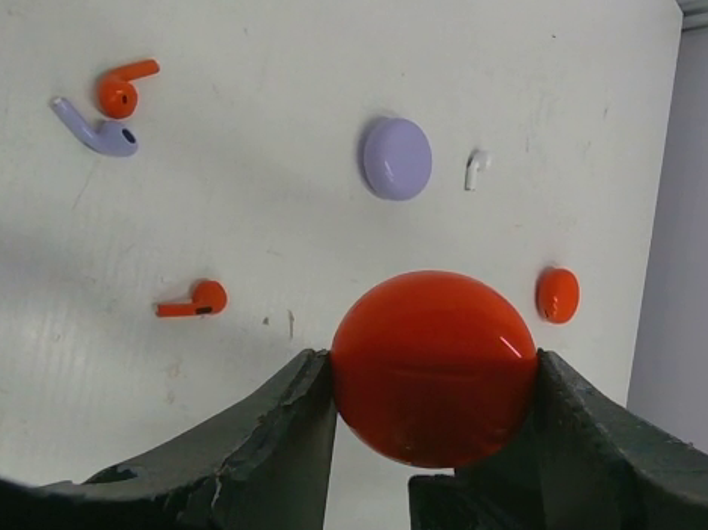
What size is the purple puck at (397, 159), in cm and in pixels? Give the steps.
Real span ≈ 4.8 cm
Endpoints: (397, 118), (397, 200)
Span in the image = 200 − 118 = 82 px
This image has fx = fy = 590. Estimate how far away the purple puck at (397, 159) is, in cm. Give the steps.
Depth = focal length × real span ÷ span in the image = 590 × 4.8 ÷ 82 = 34.5 cm
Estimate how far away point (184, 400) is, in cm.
28.2
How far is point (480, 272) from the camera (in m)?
0.452
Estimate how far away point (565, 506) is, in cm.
11.1
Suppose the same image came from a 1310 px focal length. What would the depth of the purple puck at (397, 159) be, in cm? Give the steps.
Depth = focal length × real span ÷ span in the image = 1310 × 4.8 ÷ 82 = 76.7 cm
